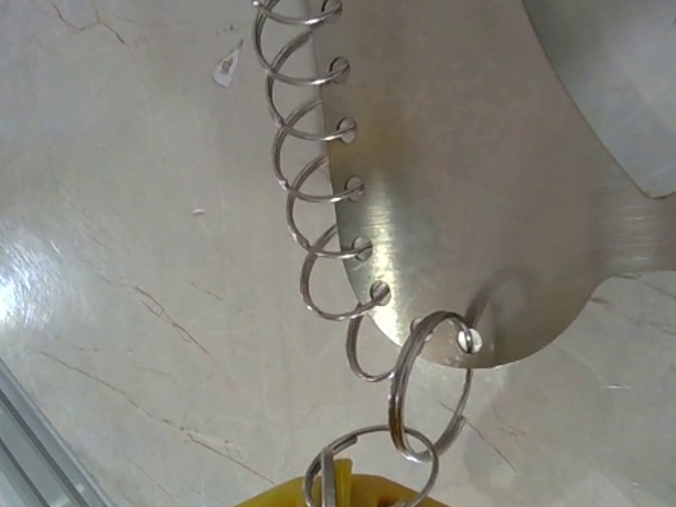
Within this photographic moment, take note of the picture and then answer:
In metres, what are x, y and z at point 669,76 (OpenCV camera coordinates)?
(0.045, -0.024, 0.083)

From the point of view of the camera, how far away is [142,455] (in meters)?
0.19

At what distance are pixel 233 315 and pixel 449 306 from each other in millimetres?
63

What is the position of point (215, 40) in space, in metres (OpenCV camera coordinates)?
(-0.027, -0.046, 0.132)

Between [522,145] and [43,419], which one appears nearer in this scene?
[522,145]

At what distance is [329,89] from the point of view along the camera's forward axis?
0.373 ft

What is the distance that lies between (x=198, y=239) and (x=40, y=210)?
79 millimetres

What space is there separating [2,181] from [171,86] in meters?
0.10

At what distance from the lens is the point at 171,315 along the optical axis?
16.3 centimetres

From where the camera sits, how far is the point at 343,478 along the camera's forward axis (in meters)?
0.08

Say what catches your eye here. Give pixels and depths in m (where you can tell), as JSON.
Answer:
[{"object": "outermost small ring", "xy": [375, 472]}, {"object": "plate", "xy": [565, 180], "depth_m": 0.091}]

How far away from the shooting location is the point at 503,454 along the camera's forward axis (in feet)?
0.36

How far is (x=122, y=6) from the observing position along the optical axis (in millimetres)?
149

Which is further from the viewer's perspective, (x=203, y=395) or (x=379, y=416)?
(x=203, y=395)

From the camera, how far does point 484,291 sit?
0.10 m

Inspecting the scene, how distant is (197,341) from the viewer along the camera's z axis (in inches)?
6.25

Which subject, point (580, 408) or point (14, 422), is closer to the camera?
point (580, 408)

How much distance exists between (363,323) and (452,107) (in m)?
0.05
